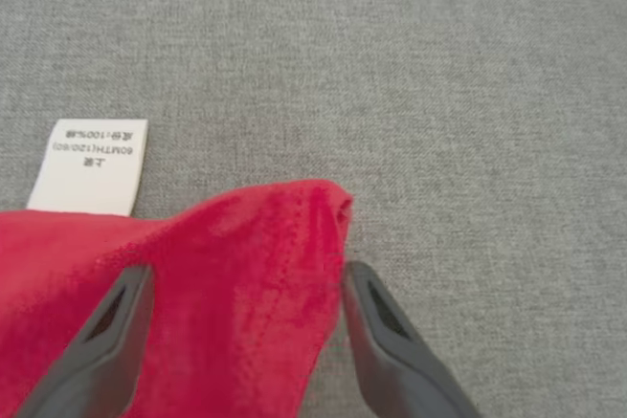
The white care label measures 3 centimetres across.
